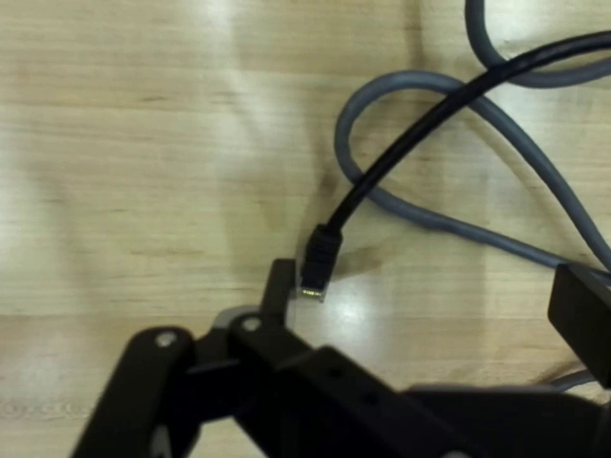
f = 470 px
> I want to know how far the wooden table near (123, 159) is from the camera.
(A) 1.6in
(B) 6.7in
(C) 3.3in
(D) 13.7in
(B) 6.7in
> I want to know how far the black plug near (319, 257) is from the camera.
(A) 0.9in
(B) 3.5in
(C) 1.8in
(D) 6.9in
(D) 6.9in
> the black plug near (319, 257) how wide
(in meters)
0.012m.
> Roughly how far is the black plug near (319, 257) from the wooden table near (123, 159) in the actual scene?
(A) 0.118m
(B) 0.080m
(B) 0.080m
